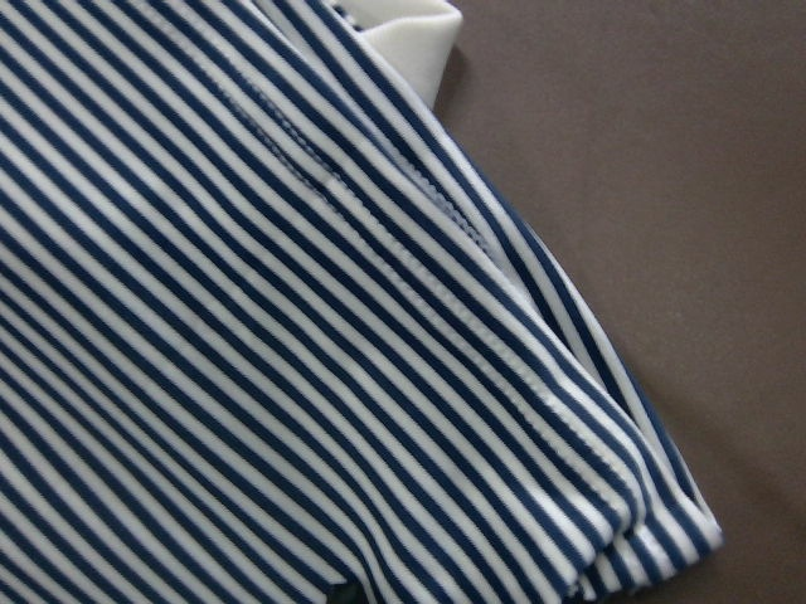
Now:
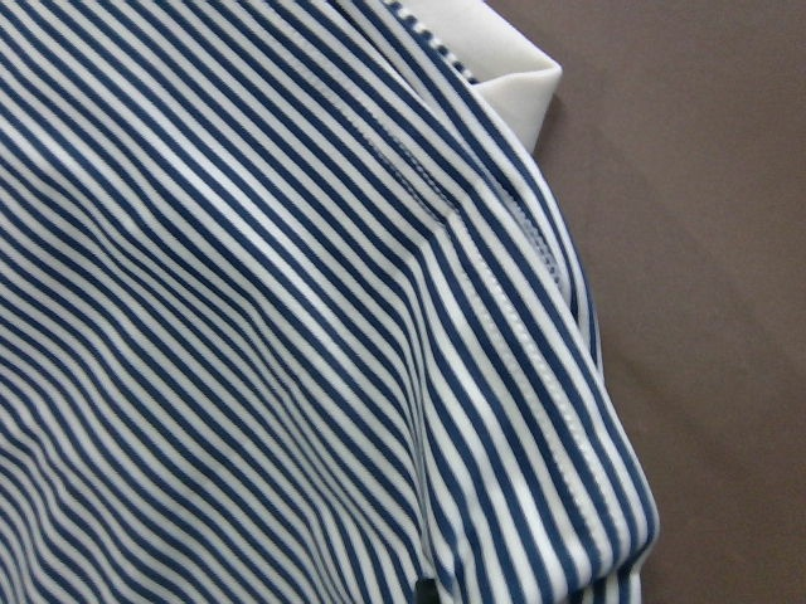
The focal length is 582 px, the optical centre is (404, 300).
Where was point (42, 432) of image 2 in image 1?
out of view
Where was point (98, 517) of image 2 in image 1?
out of view
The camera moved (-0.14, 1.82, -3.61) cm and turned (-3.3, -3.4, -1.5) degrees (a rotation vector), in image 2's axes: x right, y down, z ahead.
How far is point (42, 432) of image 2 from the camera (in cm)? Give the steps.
In image 1: out of view, so can't triangulate
Depth by eye ≈ 21.2 cm
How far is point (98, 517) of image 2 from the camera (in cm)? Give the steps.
In image 1: out of view, so can't triangulate
Depth by eye ≈ 20.6 cm
